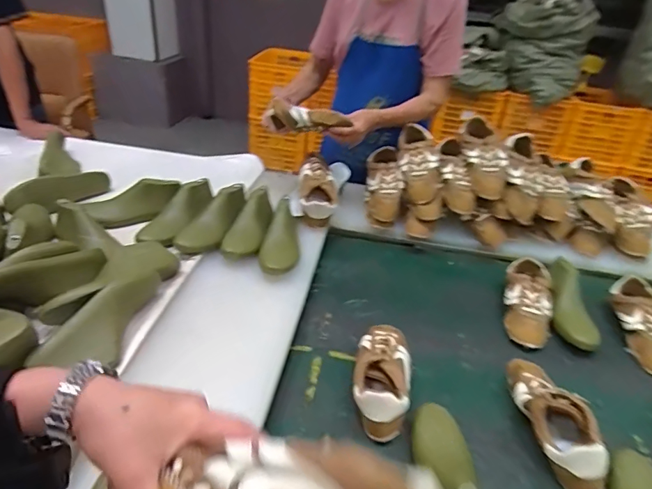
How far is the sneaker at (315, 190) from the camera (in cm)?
117.6
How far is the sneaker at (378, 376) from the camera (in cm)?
77.1
